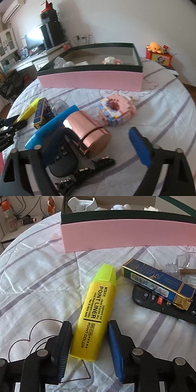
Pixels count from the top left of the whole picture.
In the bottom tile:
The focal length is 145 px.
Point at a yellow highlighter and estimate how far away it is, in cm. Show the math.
Pixel: (95, 313)
Edge pixels: (82, 308), (109, 317)
Apparent span = √((109 − 82)² + (317 − 308)²) = 28 px
Real span ≈ 2.4 cm
Depth = focal length × real span / apparent span = 145 × 2.4 / 28 = 12.4 cm
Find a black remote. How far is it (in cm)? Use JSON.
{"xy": [182, 309], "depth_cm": 11.2}
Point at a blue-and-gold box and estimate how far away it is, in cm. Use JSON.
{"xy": [158, 283], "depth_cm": 12.2}
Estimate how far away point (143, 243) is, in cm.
20.5
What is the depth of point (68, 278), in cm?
16.4
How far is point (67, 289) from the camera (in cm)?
15.2
